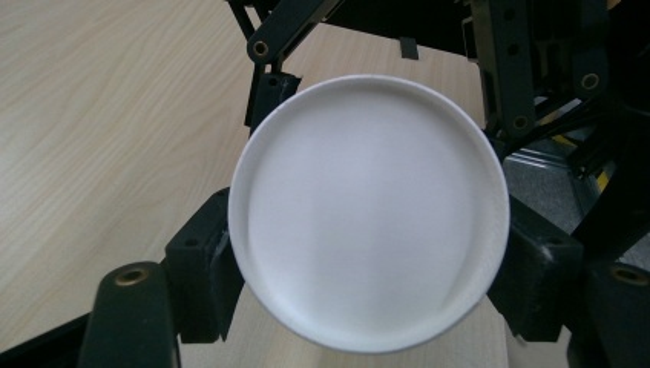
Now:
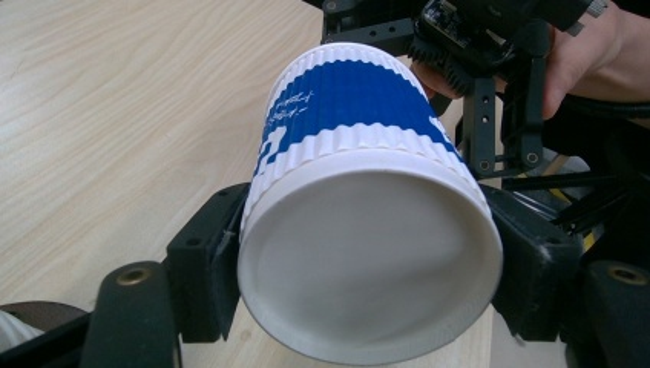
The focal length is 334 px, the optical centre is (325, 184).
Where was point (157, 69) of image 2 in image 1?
[96, 114]
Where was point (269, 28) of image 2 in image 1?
[212, 41]
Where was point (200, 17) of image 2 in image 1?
[136, 47]
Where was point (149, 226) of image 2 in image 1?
hidden
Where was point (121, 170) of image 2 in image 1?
[69, 234]
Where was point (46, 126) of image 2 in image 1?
out of view
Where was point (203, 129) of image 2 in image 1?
[153, 167]
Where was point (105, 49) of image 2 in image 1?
[36, 105]
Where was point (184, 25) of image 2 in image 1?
[121, 59]
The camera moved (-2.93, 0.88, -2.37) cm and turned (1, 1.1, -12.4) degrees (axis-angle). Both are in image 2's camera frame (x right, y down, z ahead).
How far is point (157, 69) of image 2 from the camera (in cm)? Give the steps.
In image 1: (96, 114)
Lens distortion: small
Without the rotation = (96, 114) rotated by (-1, -1.1, 12.4) degrees = (108, 71)
Disparity in x = 108 − 157 = -49 px
Pixels from centre = 108 − 325 = -217 px
Depth = (focal length × move right − pixels from centre × move ahead) / disparity = (334 × (-2.93) − (-217) × (-2.37)) / (-49) = (-978.62 − 514.29) / (-49) = -1492.91 / (-49) = 30.5 cm
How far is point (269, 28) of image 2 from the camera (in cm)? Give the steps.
In image 1: (212, 41)
Lens distortion: small
Without the rotation = (212, 41) rotated by (-1, -1.1, 12.4) degrees = (239, 26)
Disparity in x = 239 − 269 = -30 px
Pixels from centre = 239 − 325 = -86 px
Depth = (focal length × move right − pixels from centre × move ahead) / disparity = (334 × (-2.93) − (-86) × (-2.37)) / (-30) = (-978.62 − 203.82) / (-30) = -1182.44 / (-30) = 39.4 cm
